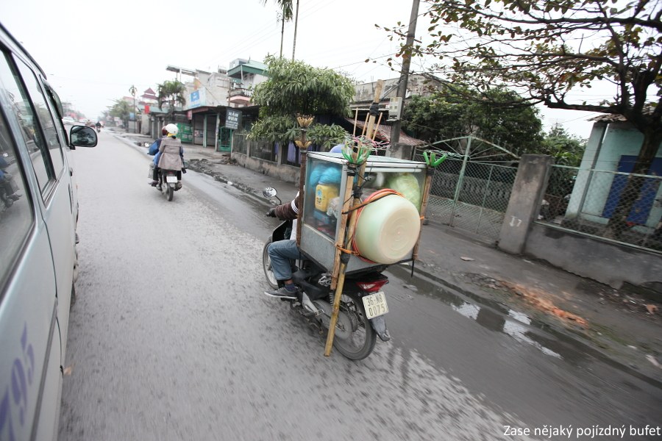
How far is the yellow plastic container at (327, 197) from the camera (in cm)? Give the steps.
Endpoints: (324, 183), (324, 211)
True span ≈ 22.7 cm
Span in pixels = 211 - 183 = 28 px
Focal length ≈ 330 px
Depth = focal length × true span / span in pixels = 330 × 22.7 / 28 = 267.5 cm
